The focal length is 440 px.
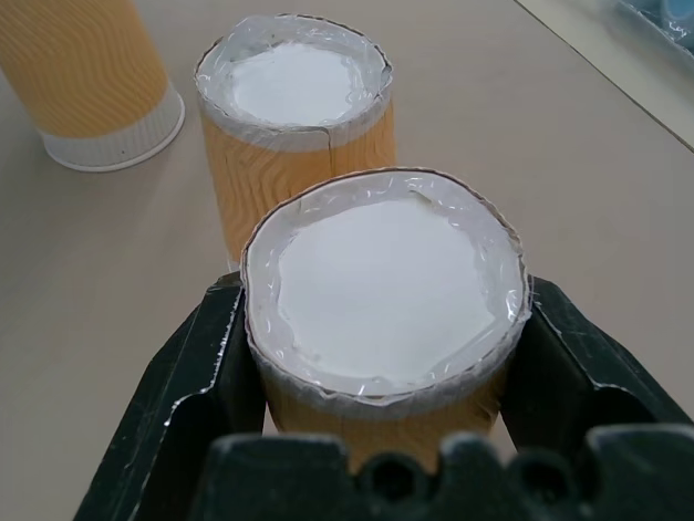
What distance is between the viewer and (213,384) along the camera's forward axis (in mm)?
60

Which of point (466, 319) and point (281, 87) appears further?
point (281, 87)

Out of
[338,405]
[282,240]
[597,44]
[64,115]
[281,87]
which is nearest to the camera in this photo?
[338,405]

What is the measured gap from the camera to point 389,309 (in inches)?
2.90

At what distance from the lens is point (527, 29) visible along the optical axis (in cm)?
30.9

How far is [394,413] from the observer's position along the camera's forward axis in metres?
0.064

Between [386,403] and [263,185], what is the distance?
7.3cm

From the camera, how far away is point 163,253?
0.185m

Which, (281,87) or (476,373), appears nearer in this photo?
(476,373)

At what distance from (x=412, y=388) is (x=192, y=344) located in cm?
3.4

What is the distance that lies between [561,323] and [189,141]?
20.8cm

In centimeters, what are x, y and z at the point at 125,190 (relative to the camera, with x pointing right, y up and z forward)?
(-10.6, 3.3, 20.5)

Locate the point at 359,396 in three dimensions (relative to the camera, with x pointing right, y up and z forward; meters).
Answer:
(0.002, -0.020, 0.063)

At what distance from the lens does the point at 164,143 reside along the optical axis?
221mm

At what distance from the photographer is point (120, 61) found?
18.3 centimetres

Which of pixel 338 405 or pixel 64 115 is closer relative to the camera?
pixel 338 405

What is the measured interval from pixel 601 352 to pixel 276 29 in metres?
0.117

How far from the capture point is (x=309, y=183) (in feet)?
0.377

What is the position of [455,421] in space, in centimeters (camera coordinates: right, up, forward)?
(1.7, -2.6, 7.1)

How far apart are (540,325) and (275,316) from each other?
43mm

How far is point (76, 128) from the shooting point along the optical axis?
19.0 centimetres

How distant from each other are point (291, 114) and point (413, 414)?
76 millimetres

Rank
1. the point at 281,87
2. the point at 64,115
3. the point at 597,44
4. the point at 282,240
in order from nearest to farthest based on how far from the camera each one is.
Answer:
the point at 282,240
the point at 281,87
the point at 64,115
the point at 597,44
